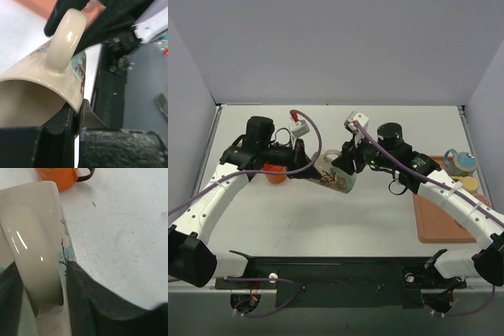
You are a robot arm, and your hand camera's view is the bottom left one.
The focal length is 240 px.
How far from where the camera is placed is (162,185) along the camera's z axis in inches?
18.60

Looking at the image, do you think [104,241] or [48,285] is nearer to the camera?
[48,285]

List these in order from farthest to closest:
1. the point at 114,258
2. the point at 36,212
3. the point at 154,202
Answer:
the point at 154,202 > the point at 114,258 > the point at 36,212

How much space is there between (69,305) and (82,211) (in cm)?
33.2

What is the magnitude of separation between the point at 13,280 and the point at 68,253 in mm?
70

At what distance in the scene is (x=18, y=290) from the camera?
4.97 inches

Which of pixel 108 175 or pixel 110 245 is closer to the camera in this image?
pixel 110 245

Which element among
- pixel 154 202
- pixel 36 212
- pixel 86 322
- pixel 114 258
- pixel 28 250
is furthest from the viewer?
pixel 154 202

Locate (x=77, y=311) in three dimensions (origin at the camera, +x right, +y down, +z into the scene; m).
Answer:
(-0.003, 0.025, 0.105)

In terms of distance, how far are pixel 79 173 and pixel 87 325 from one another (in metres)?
0.44

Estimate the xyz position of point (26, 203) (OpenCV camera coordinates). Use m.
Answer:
(-0.036, -0.030, 0.145)

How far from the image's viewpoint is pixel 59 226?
0.552 ft

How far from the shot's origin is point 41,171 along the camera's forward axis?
40.5cm

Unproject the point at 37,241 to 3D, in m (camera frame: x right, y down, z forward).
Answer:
(-0.024, -0.005, 0.122)

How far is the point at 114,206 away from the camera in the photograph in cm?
46.1

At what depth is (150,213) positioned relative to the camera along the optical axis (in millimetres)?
456

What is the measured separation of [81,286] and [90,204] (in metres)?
0.37

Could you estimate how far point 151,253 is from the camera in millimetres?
434

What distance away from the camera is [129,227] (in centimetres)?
44.8

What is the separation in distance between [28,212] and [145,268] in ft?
1.07

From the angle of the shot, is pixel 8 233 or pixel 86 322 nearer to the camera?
pixel 86 322

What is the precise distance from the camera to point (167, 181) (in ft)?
1.56

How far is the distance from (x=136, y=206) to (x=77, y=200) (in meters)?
0.11
